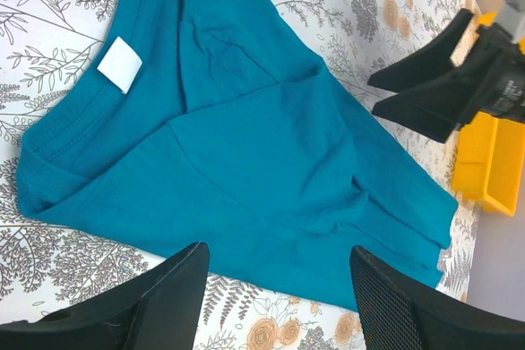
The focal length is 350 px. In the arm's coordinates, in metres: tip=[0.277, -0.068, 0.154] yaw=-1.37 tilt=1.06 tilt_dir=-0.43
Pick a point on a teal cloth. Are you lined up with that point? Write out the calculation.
Teal cloth: pixel (236, 147)
Going straight down, the gripper lands at: (139, 221)
Error right in the picture ~ 0.081 m
Error up in the picture ~ 0.054 m
Picture right, in the arm's axes = (cos(yaw), sin(yaw)) = (cos(-1.37), sin(-1.37)) = (0.199, -0.980)
Picture up, in the arm's axes = (-sin(yaw), cos(yaw)) = (0.980, 0.199)
Move = error right * picture right + error up * picture up = 0.081 * (0.199, -0.980) + 0.054 * (0.980, 0.199) = (0.069, -0.069) m
New position = tip + move = (0.277, -0.068) + (0.069, -0.069) = (0.346, -0.137) m
Distance to move = sqrt(0.069**2 + (-0.069)**2) = 0.098 m
Lined up (within 0.02 m)? 0.098 >= 0.02, so no
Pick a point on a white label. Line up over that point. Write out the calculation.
White label: pixel (120, 65)
Going straight down, the gripper lands at: (139, 221)
Error right in the picture ~ -0.012 m
Error up in the picture ~ 0.100 m
Picture right, in the arm's axes = (cos(yaw), sin(yaw)) = (cos(-1.37), sin(-1.37)) = (0.199, -0.980)
Picture up, in the arm's axes = (-sin(yaw), cos(yaw)) = (0.980, 0.199)
Move = error right * picture right + error up * picture up = -0.012 * (0.199, -0.980) + 0.100 * (0.980, 0.199) = (0.096, 0.032) m
New position = tip + move = (0.277, -0.068) + (0.096, 0.032) = (0.373, -0.036) m
Distance to move = sqrt(0.096**2 + 0.032**2) = 0.101 m
Lined up before moving (within 0.02 m)? 0.101 >= 0.02, so no
